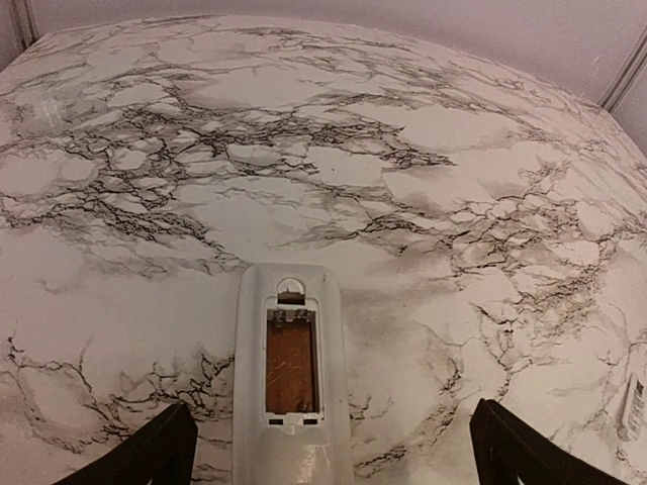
In this image, the depth of the remote control near (291, 384) is roughly 14 cm.
In this image, the depth of the spot at pixel (93, 69) is roughly 28 cm.
In terms of distance to the camera, between the spot at pixel (260, 360) and the spot at pixel (131, 99) the larger belongs to the spot at pixel (131, 99).
The segment joining the spot at pixel (445, 459) and the remote control near (291, 384) has a length of 8 cm.
From the look of it, the spot at pixel (445, 459) is 14 cm from the camera.
The depth of the spot at pixel (364, 189) is 23 cm.
The depth of the spot at pixel (296, 191) is 22 cm.
The depth of the spot at pixel (175, 117) is 25 cm.
